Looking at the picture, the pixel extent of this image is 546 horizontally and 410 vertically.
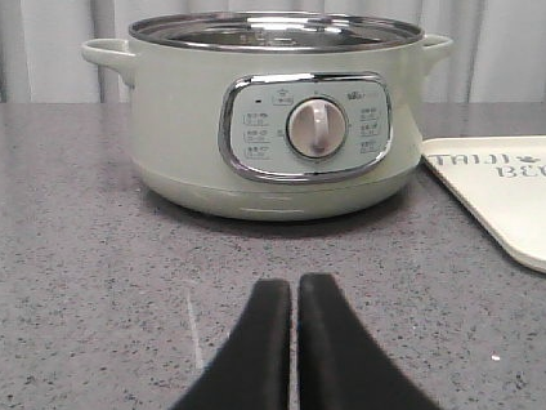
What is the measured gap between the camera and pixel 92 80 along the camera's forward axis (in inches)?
32.84

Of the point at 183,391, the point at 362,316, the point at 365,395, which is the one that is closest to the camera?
the point at 365,395

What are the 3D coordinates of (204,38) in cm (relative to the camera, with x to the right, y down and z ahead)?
(-6.4, -15.5, 58.6)

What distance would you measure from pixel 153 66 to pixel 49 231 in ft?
0.471

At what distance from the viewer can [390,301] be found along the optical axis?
386 mm

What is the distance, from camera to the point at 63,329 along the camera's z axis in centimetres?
36.1

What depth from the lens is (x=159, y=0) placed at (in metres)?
0.796

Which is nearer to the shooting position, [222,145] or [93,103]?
[222,145]

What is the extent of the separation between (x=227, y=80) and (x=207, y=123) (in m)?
0.033

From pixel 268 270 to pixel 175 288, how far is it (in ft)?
0.200

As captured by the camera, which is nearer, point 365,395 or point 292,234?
point 365,395

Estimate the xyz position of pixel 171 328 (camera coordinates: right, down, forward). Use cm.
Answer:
(-5.6, 6.8, 36.1)

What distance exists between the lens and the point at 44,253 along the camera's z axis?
1.450ft

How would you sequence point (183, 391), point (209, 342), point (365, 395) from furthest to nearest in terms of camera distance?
point (209, 342) → point (183, 391) → point (365, 395)

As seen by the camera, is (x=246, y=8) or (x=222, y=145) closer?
(x=222, y=145)

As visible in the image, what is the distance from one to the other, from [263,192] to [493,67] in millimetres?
541

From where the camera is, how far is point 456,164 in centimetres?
60.5

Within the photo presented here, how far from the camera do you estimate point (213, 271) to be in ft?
1.372

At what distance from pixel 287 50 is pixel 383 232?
154 mm

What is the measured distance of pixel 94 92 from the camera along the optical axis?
2.757 feet

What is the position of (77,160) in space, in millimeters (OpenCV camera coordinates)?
(-188, -43, 622)

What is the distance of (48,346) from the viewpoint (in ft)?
1.137

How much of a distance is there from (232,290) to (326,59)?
0.161 meters
